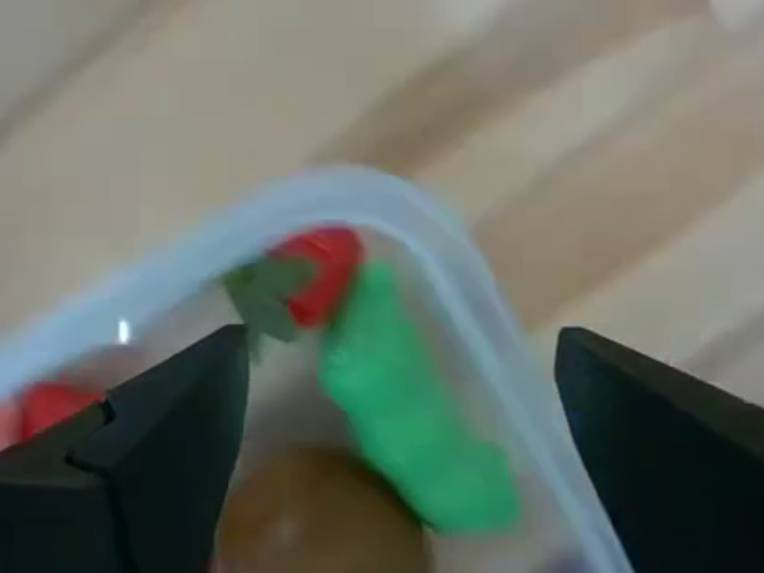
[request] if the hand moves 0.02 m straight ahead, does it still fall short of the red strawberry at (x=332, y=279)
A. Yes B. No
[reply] A.
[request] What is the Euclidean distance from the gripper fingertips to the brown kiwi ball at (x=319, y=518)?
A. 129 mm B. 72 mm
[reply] B.
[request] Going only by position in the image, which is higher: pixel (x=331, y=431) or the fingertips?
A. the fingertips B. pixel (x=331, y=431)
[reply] A.
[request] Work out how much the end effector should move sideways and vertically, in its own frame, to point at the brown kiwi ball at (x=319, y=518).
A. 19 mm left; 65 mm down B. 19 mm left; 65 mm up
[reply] A.
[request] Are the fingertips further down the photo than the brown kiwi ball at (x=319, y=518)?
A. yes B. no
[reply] B.
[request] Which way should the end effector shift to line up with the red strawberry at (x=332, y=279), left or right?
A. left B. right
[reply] A.
